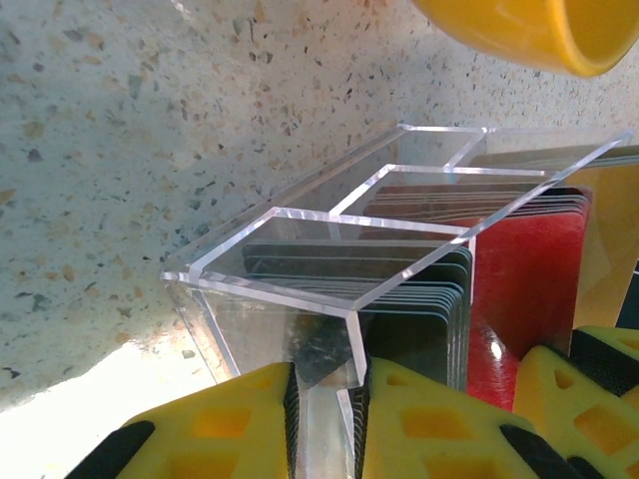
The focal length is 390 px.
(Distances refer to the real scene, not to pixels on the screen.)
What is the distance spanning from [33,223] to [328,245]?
2.39 inches

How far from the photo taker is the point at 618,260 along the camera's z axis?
0.119m

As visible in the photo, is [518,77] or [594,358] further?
[518,77]

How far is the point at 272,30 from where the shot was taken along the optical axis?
93 mm

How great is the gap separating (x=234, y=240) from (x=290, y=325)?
0.028 meters

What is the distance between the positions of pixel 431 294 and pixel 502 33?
5.4 centimetres

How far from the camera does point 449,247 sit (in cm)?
8.5

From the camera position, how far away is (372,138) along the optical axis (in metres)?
0.131

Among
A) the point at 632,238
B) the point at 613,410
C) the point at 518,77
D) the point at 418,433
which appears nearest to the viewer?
the point at 418,433

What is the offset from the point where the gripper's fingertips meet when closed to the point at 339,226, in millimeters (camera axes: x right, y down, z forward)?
(4, -38, 10)

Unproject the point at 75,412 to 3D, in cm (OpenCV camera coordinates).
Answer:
(-5.6, 4.0, 8.8)

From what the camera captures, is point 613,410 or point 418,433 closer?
point 418,433

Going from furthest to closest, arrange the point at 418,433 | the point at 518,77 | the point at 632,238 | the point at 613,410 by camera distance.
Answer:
1. the point at 518,77
2. the point at 632,238
3. the point at 613,410
4. the point at 418,433

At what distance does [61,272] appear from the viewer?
0.077 meters

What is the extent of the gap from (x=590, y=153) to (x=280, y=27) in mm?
92

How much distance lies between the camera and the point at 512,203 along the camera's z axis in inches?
3.75

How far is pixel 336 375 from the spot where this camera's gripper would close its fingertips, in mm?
6

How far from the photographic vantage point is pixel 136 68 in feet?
0.249

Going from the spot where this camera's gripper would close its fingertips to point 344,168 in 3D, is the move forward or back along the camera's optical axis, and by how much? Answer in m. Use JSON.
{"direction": "forward", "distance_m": 0.031}

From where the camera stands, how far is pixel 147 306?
0.093 meters

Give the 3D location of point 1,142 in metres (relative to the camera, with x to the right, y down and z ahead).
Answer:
(-0.054, -0.016, 0.065)

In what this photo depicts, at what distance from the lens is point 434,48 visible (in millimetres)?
139

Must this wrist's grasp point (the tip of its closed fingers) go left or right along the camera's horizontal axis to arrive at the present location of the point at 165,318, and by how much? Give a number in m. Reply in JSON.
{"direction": "left", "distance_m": 0.040}

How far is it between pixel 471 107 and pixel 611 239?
8.2cm

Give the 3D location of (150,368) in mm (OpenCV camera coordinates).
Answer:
(-43, 33, 98)

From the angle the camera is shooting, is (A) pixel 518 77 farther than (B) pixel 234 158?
Yes

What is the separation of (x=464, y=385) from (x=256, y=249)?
0.212 feet
